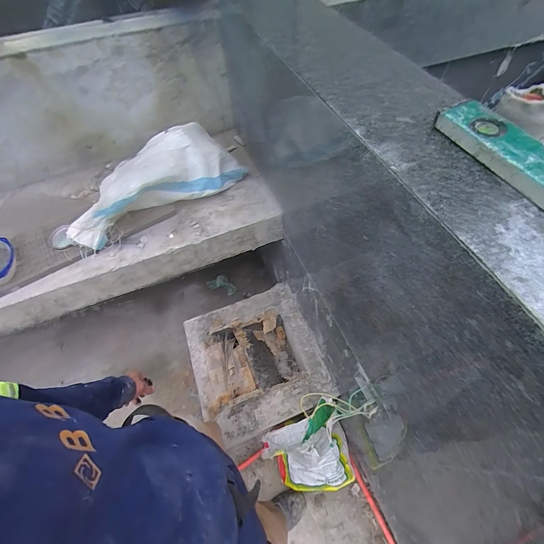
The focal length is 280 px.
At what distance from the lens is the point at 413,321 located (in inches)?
17.26

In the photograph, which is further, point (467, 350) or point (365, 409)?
point (365, 409)

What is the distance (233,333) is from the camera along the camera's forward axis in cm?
111.1

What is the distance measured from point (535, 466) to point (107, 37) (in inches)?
47.40

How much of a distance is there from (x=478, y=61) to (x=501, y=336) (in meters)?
1.12

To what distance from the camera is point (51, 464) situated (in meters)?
0.21

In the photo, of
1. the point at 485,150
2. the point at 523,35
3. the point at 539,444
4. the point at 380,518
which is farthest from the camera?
the point at 380,518

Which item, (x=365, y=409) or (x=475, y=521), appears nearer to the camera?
(x=365, y=409)

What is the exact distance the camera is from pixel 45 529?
0.17 m

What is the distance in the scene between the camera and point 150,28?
2.477 ft

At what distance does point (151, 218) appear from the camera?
0.89 meters

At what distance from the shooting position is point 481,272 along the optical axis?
29.8 centimetres

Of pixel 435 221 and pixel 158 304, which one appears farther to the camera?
pixel 158 304

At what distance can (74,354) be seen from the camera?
4.584 ft

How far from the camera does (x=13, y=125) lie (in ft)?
2.69

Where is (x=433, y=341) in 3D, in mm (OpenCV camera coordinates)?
(235, 102, 410)

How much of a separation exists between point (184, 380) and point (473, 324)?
124.5cm

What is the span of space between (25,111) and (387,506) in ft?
5.75

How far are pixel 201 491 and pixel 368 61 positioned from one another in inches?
27.91

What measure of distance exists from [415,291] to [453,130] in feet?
0.73

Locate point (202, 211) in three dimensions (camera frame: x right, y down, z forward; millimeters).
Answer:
(-220, -190, 891)

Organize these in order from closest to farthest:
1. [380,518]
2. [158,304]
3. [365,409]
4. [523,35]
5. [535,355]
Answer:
[535,355] < [365,409] < [523,35] < [380,518] < [158,304]

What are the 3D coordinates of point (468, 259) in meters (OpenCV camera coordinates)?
(0.213, -0.013, 0.307)
